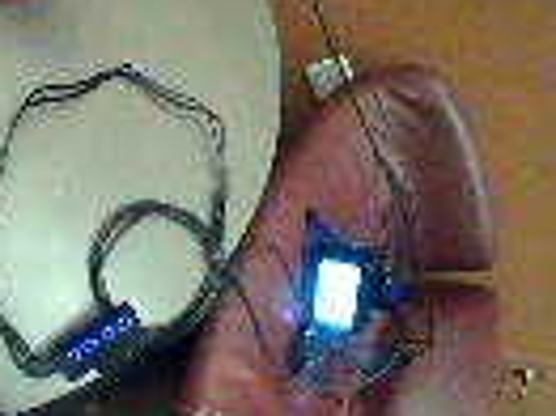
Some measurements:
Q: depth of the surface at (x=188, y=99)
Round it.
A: 36 cm
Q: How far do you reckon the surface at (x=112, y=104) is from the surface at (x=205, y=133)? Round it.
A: 13 cm
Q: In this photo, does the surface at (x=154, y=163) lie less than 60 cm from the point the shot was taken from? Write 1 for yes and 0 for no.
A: 1
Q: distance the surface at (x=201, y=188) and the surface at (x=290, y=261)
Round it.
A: 17 cm
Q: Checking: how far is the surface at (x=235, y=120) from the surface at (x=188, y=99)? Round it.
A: 10 cm
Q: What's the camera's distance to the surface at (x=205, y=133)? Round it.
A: 39 cm
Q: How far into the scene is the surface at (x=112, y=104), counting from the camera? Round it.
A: 29 cm
